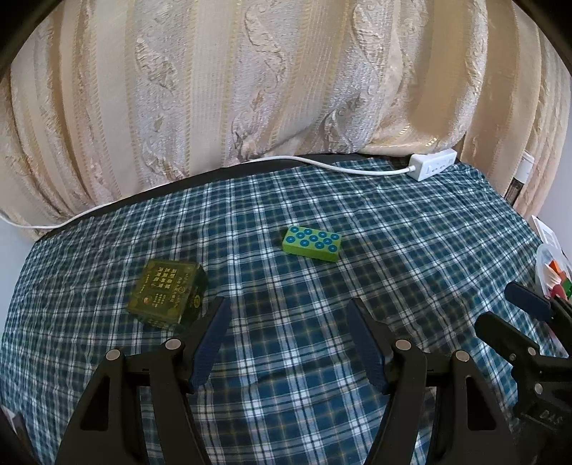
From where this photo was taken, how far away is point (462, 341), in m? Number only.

0.152

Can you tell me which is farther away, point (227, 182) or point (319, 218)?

point (227, 182)

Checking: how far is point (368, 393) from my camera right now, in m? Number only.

0.138

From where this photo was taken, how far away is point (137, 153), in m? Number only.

0.297

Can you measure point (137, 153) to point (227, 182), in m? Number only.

0.179

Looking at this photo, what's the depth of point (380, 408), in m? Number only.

0.128

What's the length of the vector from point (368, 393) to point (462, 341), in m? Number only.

0.114

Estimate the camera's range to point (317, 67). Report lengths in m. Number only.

0.242

